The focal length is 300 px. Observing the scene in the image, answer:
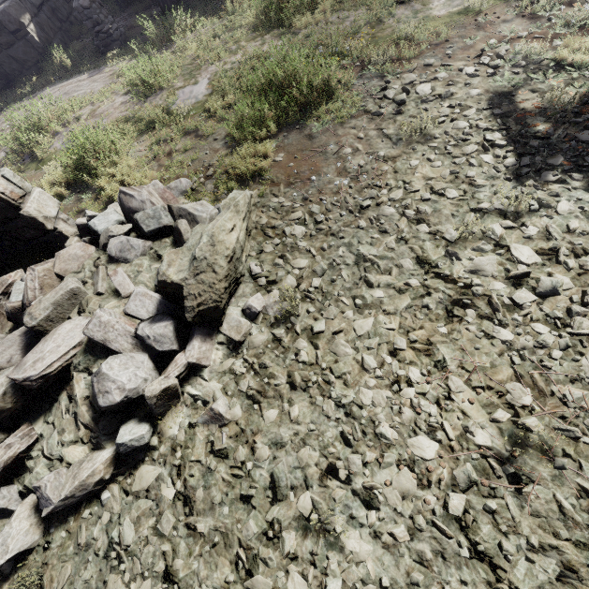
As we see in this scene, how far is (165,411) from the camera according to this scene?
127 inches

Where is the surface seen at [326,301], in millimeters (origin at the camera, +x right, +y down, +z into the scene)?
(362, 85, 3416)

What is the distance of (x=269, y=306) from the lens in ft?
11.7

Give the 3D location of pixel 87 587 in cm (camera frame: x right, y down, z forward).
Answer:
(-195, 276, 283)

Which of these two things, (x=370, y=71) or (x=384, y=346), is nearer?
(x=384, y=346)

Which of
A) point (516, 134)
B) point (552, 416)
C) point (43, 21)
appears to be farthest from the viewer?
point (43, 21)

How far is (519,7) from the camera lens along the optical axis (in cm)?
502

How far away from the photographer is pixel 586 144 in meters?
3.50

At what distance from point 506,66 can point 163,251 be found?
5.71m

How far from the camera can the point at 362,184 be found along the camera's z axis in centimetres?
405

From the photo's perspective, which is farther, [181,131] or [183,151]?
[181,131]

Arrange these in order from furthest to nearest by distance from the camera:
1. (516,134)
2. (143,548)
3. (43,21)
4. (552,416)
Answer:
(43,21)
(516,134)
(143,548)
(552,416)

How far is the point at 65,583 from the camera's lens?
2.87 m

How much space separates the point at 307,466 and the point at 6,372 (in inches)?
139

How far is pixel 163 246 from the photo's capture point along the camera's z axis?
4087 mm

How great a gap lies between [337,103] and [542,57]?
2.93 meters

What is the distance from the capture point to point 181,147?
577 cm

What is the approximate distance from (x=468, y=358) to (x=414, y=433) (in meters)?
0.86

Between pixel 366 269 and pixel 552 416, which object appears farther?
pixel 366 269

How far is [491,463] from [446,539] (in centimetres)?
67

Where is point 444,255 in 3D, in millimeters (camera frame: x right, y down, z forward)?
(1665, -438, 3329)

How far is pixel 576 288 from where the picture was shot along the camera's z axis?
112 inches

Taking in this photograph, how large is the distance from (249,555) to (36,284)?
12.9ft
